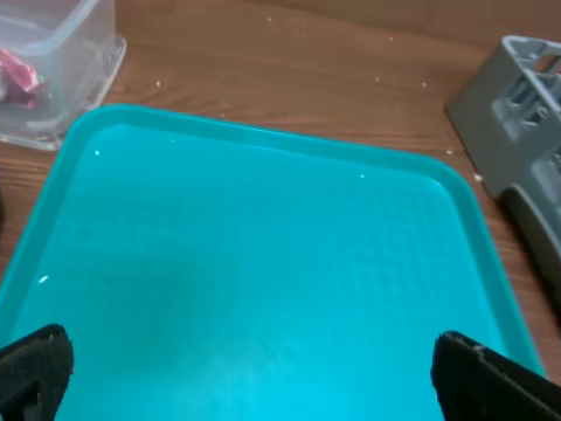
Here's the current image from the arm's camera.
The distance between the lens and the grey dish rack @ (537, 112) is 38.9cm.
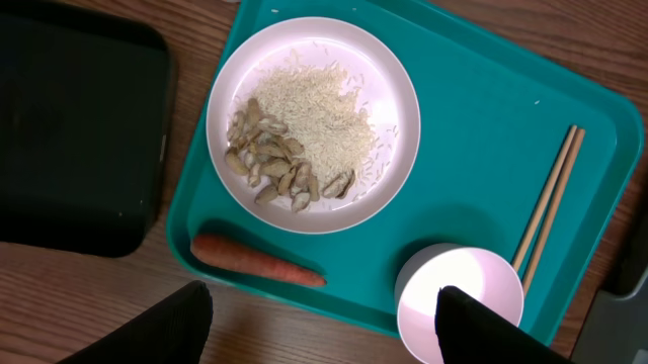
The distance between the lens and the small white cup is 33.3cm.
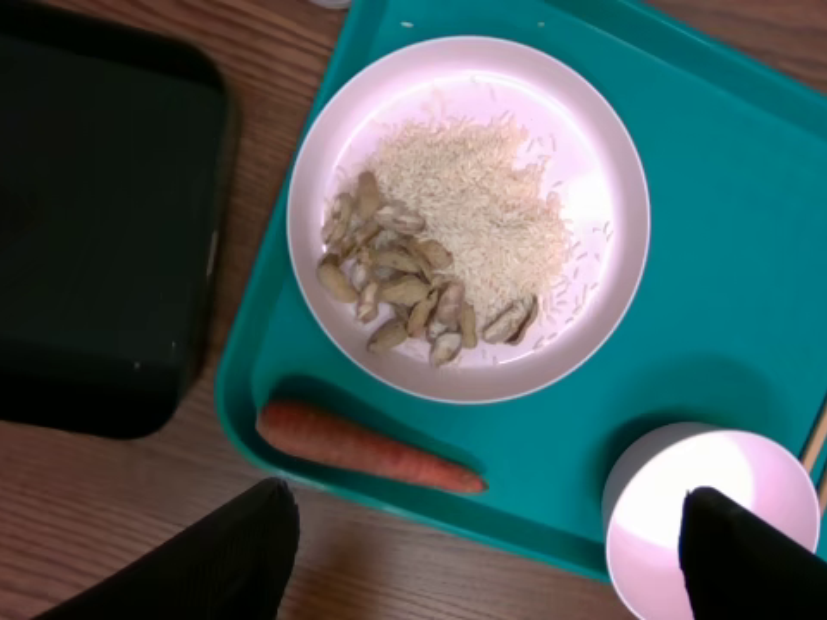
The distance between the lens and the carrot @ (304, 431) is 28.7cm.
